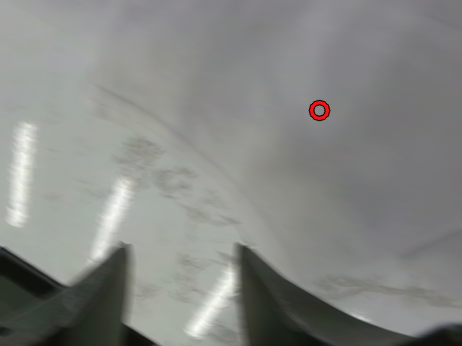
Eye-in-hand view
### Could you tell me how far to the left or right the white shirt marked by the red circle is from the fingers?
right by 6.0cm

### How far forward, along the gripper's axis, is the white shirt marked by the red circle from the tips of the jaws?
around 5.9cm

